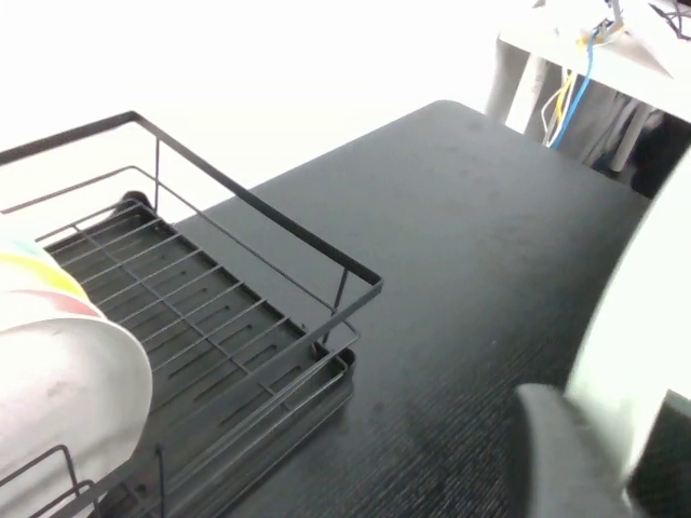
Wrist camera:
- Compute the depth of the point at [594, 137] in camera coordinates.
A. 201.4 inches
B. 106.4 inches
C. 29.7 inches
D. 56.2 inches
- D.
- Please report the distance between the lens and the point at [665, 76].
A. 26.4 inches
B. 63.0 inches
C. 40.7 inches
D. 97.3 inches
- C.
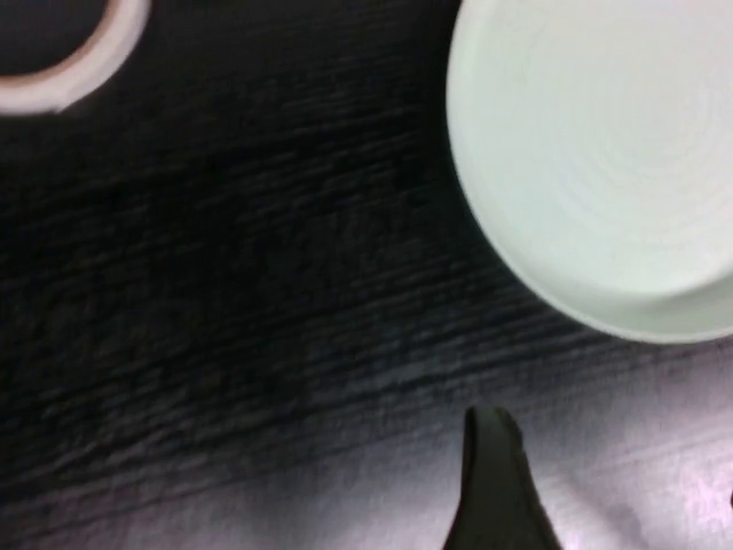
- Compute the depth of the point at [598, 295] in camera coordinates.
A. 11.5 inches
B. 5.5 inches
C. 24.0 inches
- A.
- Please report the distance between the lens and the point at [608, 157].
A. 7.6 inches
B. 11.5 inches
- B.
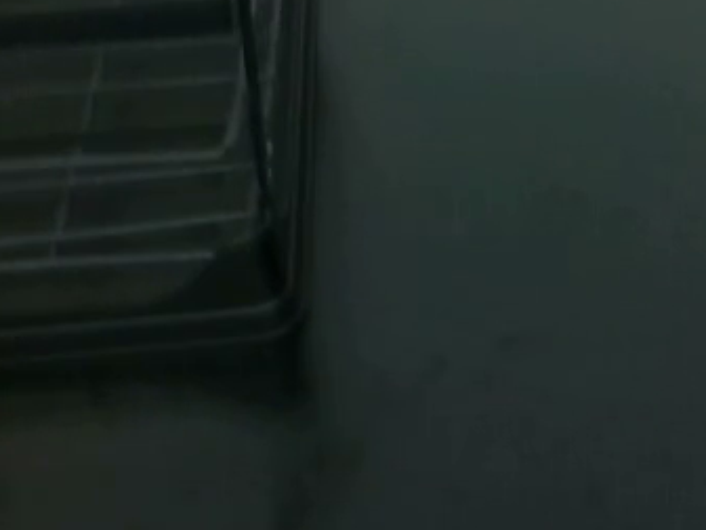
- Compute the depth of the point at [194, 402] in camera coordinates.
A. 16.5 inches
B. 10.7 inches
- A.
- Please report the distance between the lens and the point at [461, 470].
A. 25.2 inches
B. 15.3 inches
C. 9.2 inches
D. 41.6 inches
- B.
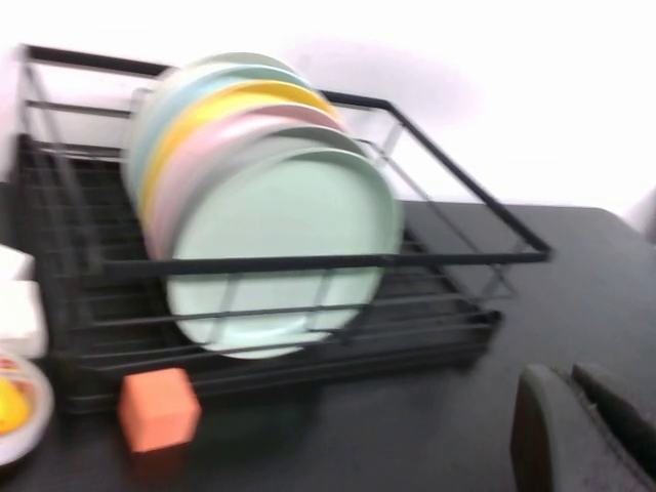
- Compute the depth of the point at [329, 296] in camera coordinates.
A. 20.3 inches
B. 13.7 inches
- A.
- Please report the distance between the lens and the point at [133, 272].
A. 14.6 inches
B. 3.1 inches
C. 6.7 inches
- A.
